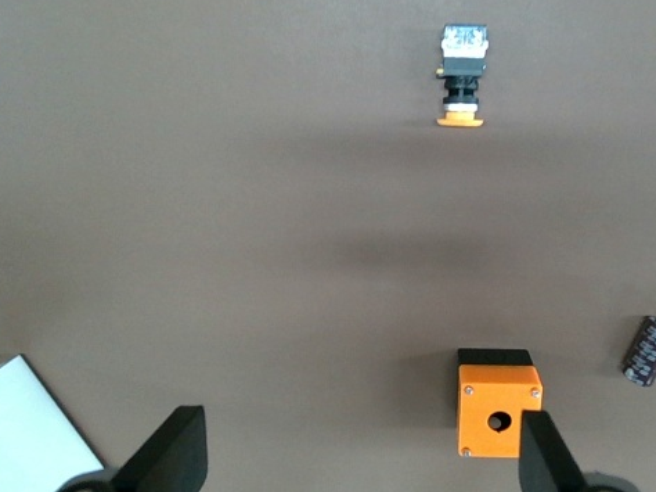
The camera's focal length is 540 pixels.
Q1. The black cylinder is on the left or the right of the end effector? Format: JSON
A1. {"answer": "right"}

